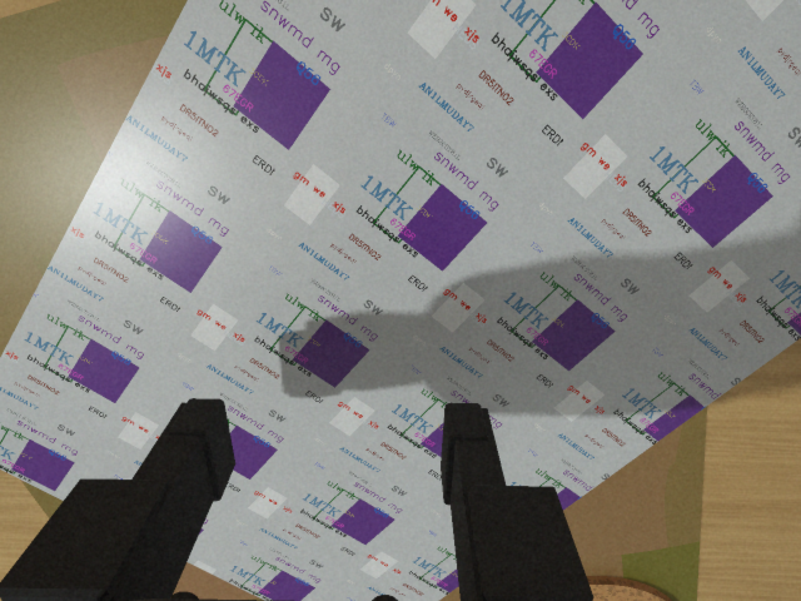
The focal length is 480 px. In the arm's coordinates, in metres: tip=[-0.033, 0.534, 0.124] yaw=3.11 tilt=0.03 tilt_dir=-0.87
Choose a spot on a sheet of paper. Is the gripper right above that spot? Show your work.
Sheet of paper: at (416, 263)
Spot straight below the gripper: (348, 378)
Error right in the picture ≈ 0.023 m
Error up in the picture ≈ 0.045 m
Picture right, in the arm's axes = (cos(yaw), sin(yaw)) = (cos(3.11), sin(3.11)) = (-1.000, 0.032)
Picture up, in the arm's axes = (-sin(yaw), cos(yaw)) = (-0.032, -1.000)
Move = error right × picture right + error up × picture up = 0.023 × (-1.000, 0.032) + 0.045 × (-0.032, -1.000) = (-0.024, -0.044) m
Target = tip + move = (-0.033, 0.534) + (-0.024, -0.044) = (-0.057, 0.490) m
Distance to move = √((-0.024)² + (-0.044)²) = 0.050 m
Lined up (within 0.02 m)? 0.050 ≥ 0.02, so no
